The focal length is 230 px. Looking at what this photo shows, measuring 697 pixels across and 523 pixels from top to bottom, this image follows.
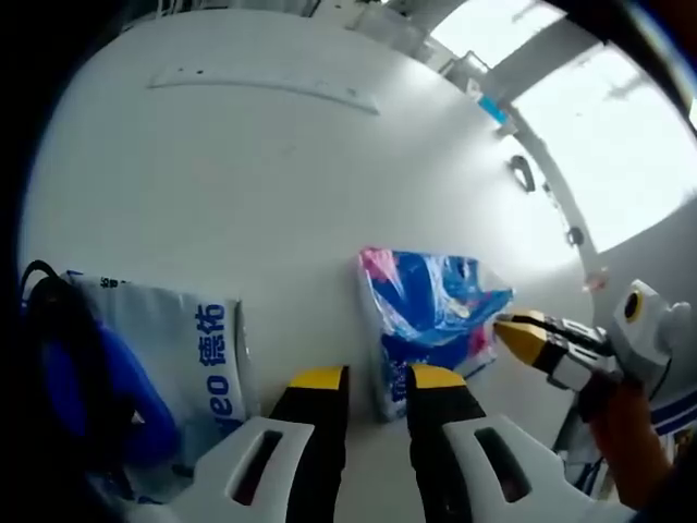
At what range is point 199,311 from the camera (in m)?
0.08

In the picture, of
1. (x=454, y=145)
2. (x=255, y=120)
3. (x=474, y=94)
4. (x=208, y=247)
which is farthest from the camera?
(x=474, y=94)

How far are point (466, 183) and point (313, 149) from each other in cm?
22.8

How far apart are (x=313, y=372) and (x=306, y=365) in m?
0.02

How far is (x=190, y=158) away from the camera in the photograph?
11.2 cm

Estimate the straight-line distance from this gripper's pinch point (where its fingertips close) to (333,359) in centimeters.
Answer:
1.8

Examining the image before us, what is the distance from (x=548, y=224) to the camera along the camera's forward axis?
1.923 feet

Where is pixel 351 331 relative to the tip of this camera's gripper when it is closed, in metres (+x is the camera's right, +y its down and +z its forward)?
(-0.009, -0.012, 0.012)

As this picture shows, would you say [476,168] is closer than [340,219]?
No

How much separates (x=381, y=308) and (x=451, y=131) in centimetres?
39.8

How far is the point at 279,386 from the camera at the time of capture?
104mm

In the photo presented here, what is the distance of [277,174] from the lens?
0.479 feet

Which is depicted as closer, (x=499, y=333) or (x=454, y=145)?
(x=499, y=333)

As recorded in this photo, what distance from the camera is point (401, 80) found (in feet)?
1.20

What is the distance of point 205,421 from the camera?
0.07 meters

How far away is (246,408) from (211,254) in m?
0.08

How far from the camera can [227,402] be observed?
2.89 inches

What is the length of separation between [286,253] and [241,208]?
0.04 meters

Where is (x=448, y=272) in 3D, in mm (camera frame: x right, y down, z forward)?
(64, 4, 183)

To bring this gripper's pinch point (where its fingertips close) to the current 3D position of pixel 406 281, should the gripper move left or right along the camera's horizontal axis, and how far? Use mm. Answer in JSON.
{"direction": "right", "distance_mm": 28}

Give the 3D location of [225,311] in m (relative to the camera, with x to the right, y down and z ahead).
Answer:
(-0.065, 0.019, 0.089)

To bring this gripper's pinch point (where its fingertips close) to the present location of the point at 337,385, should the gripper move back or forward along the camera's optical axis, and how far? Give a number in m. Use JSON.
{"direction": "back", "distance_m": 0.034}

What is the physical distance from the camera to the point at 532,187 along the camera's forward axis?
0.57 m

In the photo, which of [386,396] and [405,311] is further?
[405,311]

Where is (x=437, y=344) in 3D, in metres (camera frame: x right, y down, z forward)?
(0.041, 0.047, 0.132)

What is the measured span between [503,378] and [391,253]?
0.19 metres

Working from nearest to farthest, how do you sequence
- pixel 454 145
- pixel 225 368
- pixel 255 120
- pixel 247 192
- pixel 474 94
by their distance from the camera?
pixel 225 368
pixel 247 192
pixel 255 120
pixel 454 145
pixel 474 94
